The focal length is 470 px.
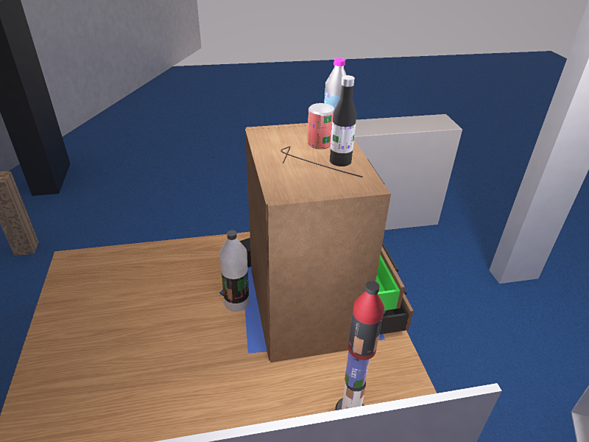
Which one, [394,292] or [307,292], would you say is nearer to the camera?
[307,292]

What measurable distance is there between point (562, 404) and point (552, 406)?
4.7 cm

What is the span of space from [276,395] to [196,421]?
23.5 centimetres

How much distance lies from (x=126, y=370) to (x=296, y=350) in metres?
0.520

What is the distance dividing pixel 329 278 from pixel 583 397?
56.58 inches

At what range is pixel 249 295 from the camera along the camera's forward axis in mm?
1674

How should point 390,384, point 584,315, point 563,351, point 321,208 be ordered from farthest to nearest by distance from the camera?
1. point 584,315
2. point 563,351
3. point 390,384
4. point 321,208

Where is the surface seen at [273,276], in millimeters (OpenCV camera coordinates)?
(-55, 147, 1229)

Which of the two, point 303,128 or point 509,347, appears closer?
point 303,128

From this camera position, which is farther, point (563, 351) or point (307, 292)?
point (563, 351)

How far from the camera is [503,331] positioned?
2.392 m

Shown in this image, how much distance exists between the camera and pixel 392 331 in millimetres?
1524

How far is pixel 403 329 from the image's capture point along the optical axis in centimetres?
153.1

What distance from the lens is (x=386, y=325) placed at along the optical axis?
1.501 meters

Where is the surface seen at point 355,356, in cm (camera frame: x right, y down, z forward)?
(14.4, 32.2, 110.1)

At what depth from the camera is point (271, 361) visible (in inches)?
56.75

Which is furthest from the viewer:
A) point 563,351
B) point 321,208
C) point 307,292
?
point 563,351

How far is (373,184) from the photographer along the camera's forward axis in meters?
1.178

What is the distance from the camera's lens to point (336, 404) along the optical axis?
4.273 feet

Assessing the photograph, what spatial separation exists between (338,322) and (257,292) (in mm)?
340

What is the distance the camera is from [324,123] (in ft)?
4.169

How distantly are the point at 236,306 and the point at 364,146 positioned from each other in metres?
1.399

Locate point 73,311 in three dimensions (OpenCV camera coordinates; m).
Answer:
(-0.759, 0.310, 1.596)
